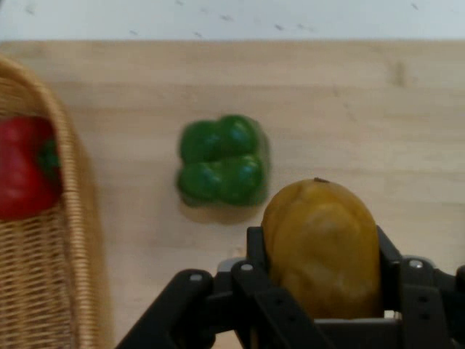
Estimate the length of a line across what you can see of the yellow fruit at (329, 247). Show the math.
Physical size ≈ 3.8 cm
Endpoints: (267, 253), (377, 244)
Size in pixels = √((377 - 267)² + (253 - 244)²) = 110 px
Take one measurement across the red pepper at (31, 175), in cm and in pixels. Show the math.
Physical size ≈ 7.3 cm
Endpoints: (31, 117), (31, 216)
Size in pixels = 216 - 117 = 99 px
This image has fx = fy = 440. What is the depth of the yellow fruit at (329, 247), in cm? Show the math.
Distance = focal length × physical size / size in pixels = 440 × 3.8 / 110 = 15.2 cm
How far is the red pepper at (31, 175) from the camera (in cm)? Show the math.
Distance = focal length × physical size / size in pixels = 440 × 7.3 / 99 = 32.4 cm
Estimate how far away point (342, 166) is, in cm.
35.1
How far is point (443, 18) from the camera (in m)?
0.39
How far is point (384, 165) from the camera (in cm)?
34.6
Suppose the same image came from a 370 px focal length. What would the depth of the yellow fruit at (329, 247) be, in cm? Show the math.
Distance = focal length × physical size / size in pixels = 370 × 3.8 / 110 = 12.8 cm
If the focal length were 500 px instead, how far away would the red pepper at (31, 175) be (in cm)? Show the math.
Distance = focal length × physical size / size in pixels = 500 × 7.3 / 99 = 36.9 cm
